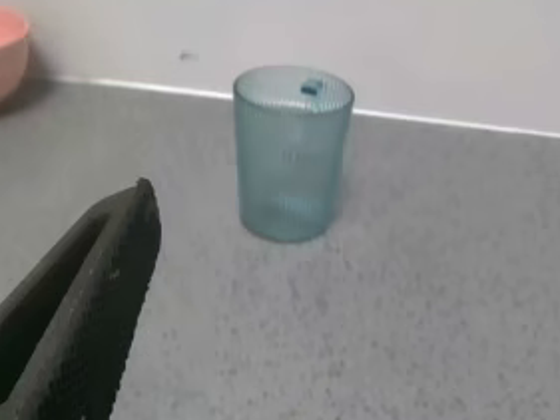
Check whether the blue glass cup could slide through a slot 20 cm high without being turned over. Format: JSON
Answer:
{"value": true}
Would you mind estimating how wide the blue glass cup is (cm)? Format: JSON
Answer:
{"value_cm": 7.2}
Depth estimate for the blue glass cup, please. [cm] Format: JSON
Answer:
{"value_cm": 42.0}
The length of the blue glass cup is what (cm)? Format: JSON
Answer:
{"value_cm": 13.3}
